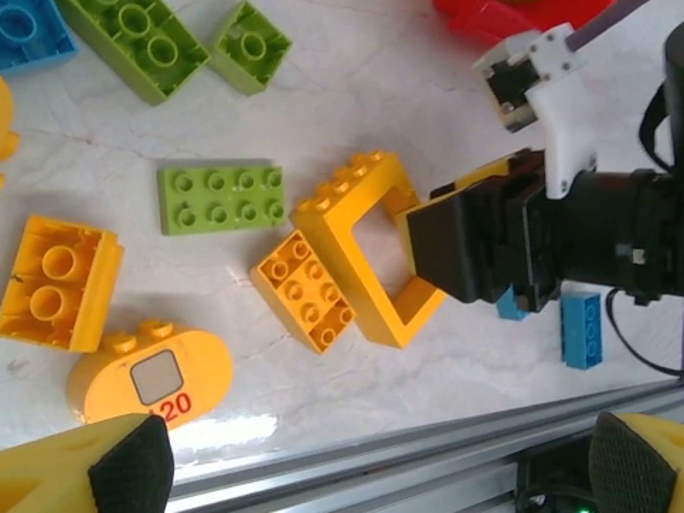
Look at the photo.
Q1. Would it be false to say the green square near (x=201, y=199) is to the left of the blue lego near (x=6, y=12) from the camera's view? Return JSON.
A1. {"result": "yes"}

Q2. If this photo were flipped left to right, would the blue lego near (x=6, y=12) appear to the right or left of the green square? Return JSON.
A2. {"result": "right"}

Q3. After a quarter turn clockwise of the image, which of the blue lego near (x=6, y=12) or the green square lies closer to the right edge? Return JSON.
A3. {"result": "the blue lego"}

